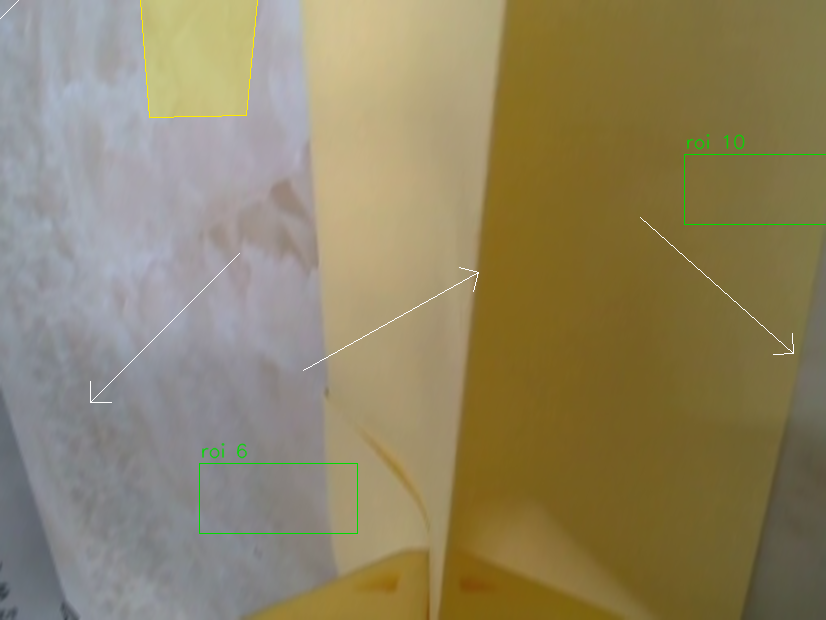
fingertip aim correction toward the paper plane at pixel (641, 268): right: 3 cm; up: 5 cm
